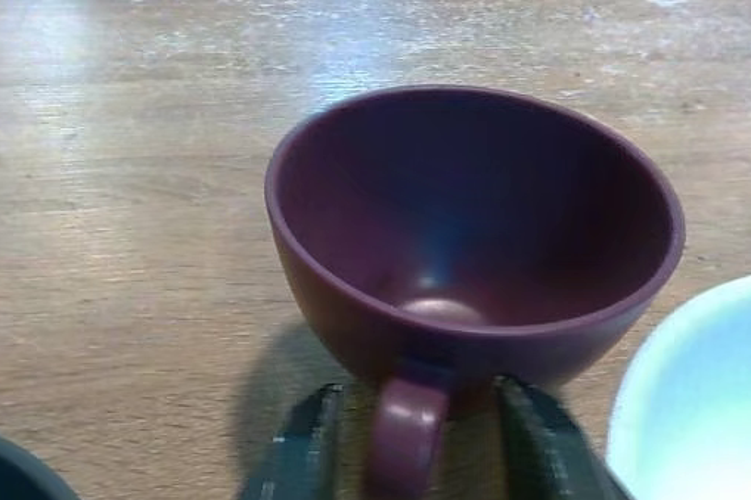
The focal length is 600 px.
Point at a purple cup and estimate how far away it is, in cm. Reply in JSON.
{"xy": [471, 221], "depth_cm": 18.1}
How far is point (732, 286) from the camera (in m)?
0.139
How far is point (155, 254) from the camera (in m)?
0.225
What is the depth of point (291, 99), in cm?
31.7
